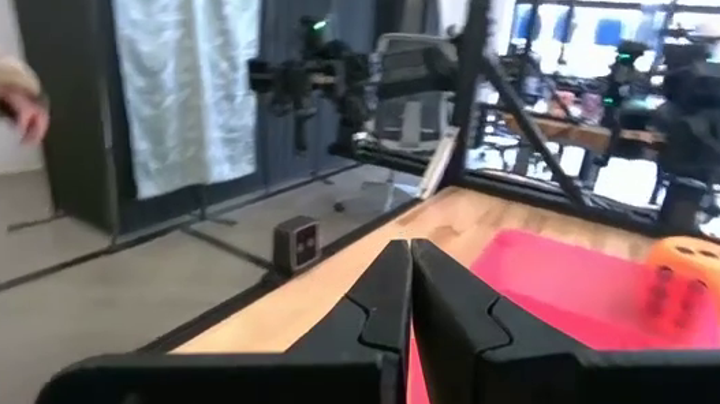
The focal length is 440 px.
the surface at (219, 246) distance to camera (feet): 7.6
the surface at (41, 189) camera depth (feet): 9.2
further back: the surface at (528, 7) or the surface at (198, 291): surface at (528, 7)
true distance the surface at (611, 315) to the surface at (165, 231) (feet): 7.7
